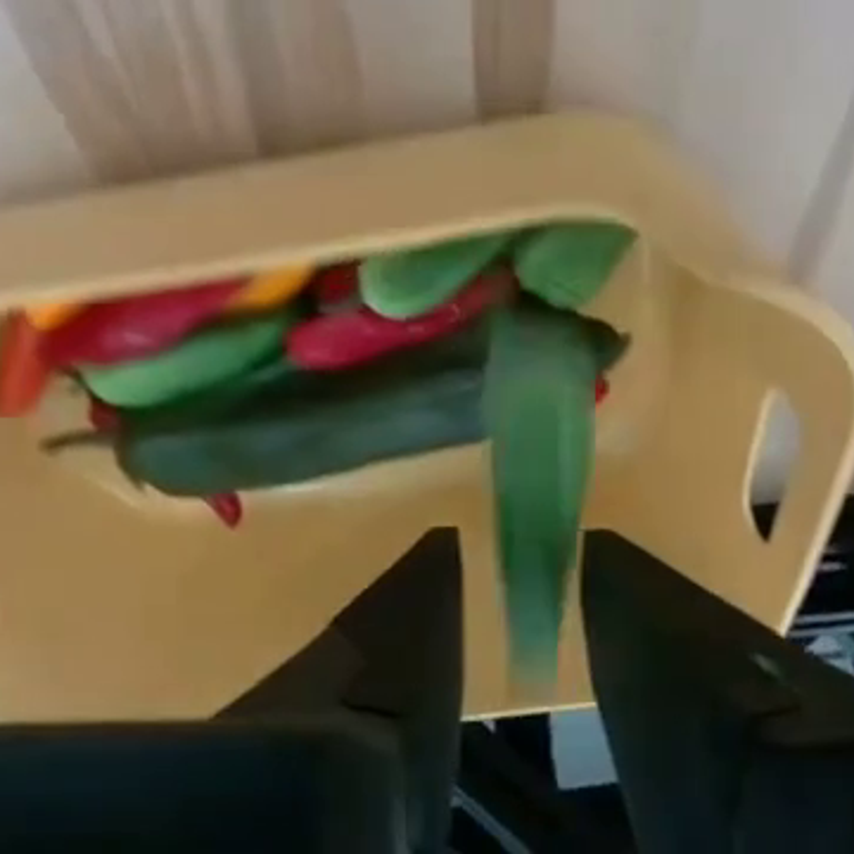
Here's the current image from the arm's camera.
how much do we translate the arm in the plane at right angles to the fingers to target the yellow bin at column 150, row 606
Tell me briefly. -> Approximately 105 mm left and 77 mm down.
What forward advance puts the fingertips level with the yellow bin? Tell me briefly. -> Around 111 mm forward.
